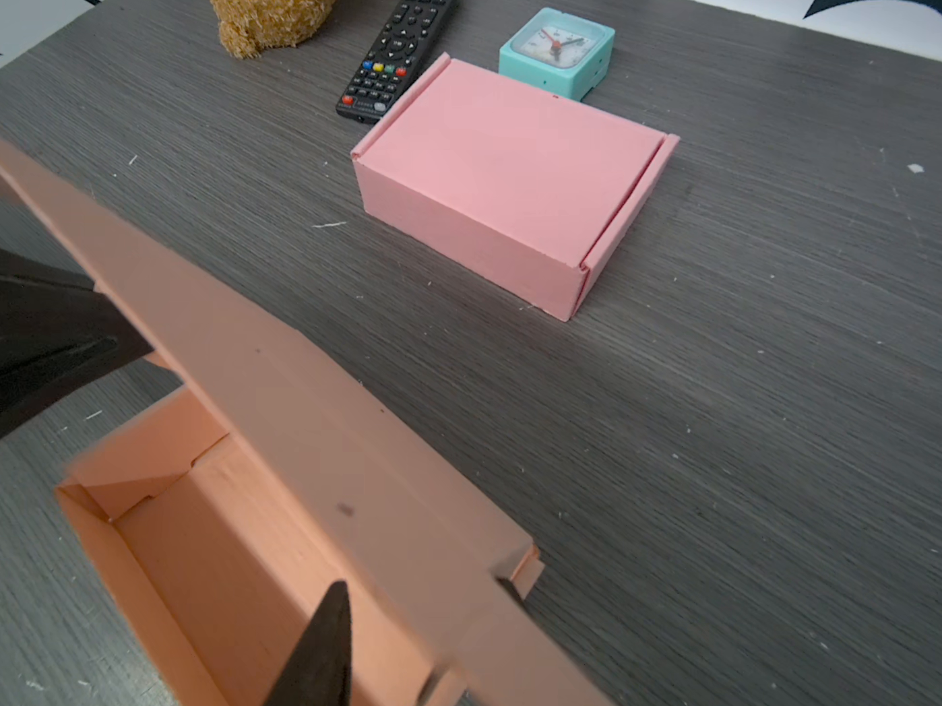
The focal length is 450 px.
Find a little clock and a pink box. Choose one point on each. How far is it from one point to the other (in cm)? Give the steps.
Little clock: at (555, 56), depth ≈ 31.0 cm
Pink box: at (497, 168), depth ≈ 25.0 cm
Offset across the image ≈ 10.7 cm
Depth offset = 31.0 - 25.0 = 6.0 cm
Distance = √(offset across the image² + depth offset²) = √(10.7² + 6.0²) = 12.3 cm
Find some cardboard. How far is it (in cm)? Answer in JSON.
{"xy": [259, 536], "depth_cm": 20.9}
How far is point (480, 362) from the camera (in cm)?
24.4
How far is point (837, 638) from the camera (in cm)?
17.3
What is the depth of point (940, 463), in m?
0.196
